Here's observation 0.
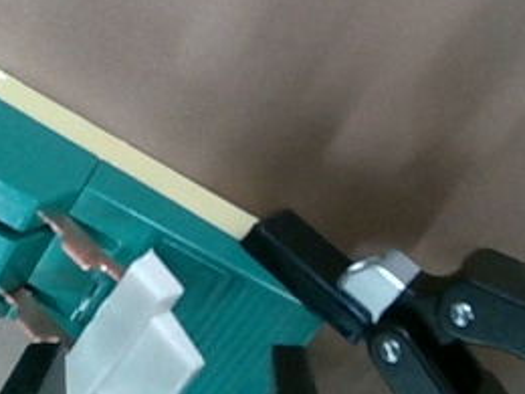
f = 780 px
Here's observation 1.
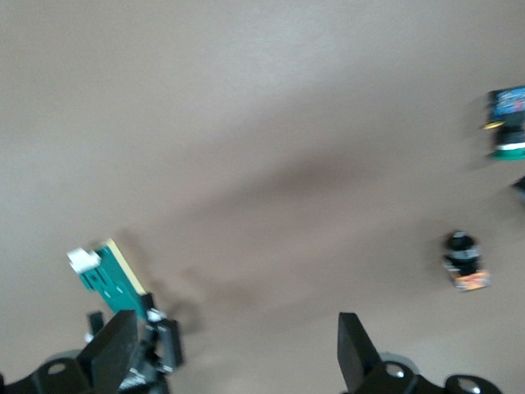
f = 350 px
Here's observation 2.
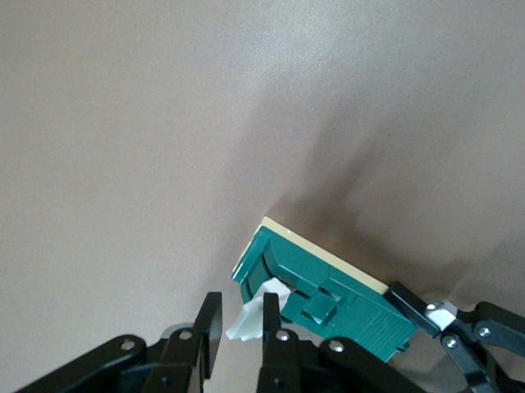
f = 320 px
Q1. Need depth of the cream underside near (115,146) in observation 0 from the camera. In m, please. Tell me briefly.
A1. 0.200 meters or so.

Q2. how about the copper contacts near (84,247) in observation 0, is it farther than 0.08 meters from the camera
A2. yes

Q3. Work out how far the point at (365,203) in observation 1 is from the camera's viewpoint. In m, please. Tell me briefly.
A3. Approximately 0.442 meters.

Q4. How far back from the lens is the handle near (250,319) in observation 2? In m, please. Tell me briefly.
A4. About 0.168 meters.

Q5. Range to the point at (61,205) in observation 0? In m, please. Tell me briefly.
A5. Roughly 0.174 meters.

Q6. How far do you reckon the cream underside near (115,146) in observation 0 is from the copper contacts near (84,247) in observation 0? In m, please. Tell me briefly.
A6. About 0.036 meters, straight-line.

